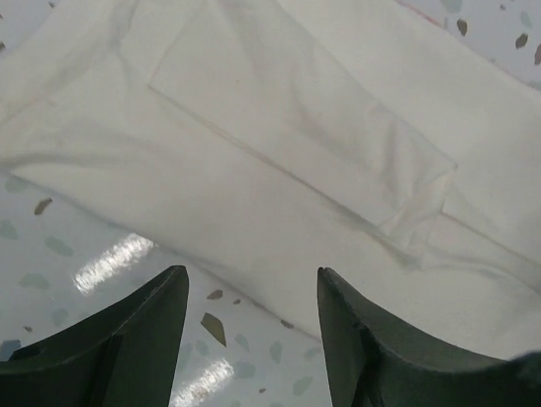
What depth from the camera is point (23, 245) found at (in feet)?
0.819

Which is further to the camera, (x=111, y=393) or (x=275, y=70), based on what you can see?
(x=275, y=70)

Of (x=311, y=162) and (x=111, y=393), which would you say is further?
(x=311, y=162)

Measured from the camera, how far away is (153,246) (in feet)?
0.859

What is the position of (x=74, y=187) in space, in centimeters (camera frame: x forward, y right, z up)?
(25.4, -13.0, 1.0)

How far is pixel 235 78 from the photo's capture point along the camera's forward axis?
0.270 meters

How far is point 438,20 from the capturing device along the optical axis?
293 millimetres

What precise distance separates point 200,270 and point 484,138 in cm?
23.8

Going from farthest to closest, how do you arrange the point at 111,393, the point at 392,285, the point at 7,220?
the point at 392,285
the point at 7,220
the point at 111,393

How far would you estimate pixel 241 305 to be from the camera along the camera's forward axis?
270 mm

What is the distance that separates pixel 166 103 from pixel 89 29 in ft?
0.226

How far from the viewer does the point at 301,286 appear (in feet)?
0.906

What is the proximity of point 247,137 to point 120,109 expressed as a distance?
87 mm

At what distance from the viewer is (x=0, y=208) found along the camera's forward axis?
0.812 ft

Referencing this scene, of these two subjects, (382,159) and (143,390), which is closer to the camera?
(143,390)

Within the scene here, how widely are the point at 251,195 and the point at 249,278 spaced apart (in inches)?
2.30

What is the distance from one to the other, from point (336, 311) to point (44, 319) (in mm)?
227

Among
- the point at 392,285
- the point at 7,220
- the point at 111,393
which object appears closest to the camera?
the point at 111,393

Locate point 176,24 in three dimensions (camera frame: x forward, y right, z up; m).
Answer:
(0.264, -0.064, 0.122)

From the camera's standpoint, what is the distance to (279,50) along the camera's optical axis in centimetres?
27.4

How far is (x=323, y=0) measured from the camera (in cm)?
27.9

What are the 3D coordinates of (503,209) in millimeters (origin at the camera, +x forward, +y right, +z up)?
(300, 184, -5)

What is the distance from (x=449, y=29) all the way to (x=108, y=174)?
27.3 cm
